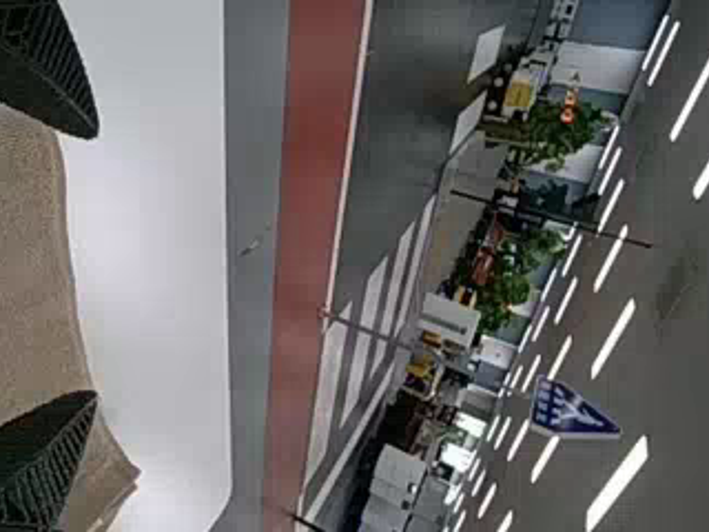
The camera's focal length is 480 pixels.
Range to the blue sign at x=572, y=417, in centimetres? Approx. 287.1 cm.
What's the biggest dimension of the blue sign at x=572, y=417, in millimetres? Approx. 490 mm.
